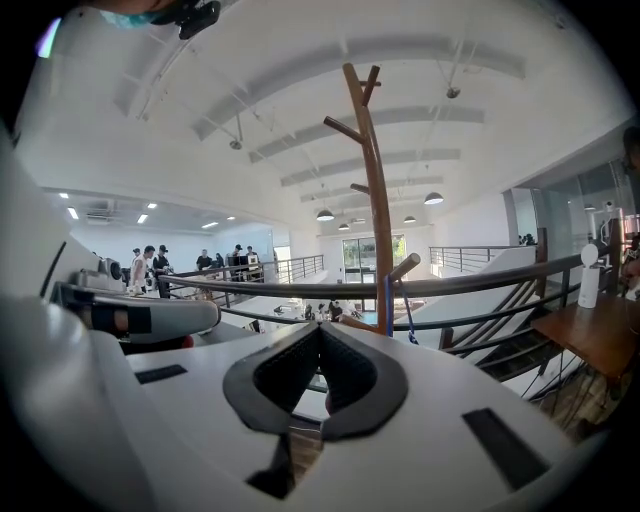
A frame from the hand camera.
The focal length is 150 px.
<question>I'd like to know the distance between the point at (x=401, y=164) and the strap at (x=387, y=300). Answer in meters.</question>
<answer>About 4.71 meters</answer>
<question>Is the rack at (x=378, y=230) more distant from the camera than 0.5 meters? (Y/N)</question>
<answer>N</answer>
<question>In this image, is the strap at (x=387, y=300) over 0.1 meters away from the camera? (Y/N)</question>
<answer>Y</answer>
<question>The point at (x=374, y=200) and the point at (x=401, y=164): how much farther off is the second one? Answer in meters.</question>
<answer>About 3.33 meters</answer>
